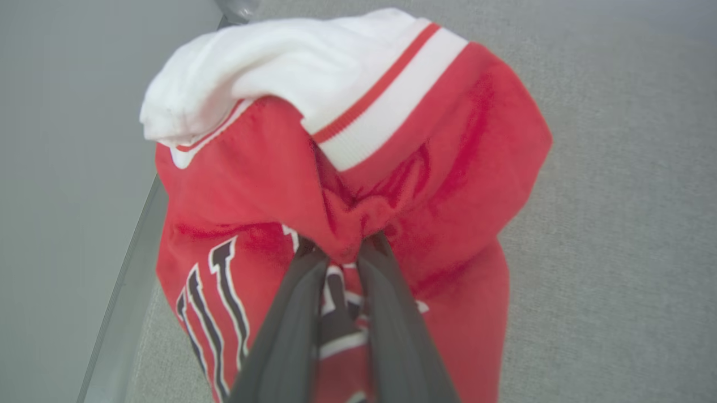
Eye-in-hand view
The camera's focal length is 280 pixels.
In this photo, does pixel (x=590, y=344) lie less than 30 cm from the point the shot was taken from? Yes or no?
yes
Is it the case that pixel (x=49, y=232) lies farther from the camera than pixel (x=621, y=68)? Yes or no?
yes
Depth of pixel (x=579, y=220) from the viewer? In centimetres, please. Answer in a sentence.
From the viewpoint of this photo, pixel (x=579, y=220) is 18.4 cm away.
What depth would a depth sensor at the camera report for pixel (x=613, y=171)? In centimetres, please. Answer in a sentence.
From where the picture was taken, pixel (x=613, y=171) is about 18.9 cm away.
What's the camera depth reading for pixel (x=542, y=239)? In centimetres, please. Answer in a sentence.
Looking through the camera, pixel (x=542, y=239) is about 18.4 cm away.
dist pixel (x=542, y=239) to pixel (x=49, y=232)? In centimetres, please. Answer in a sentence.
A string stretched from pixel (x=542, y=239) to pixel (x=49, y=232) would measure 51.0 cm.
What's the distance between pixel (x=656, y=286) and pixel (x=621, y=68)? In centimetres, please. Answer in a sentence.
The estimated distance from pixel (x=621, y=68) to pixel (x=656, y=286) is 16.6 cm.
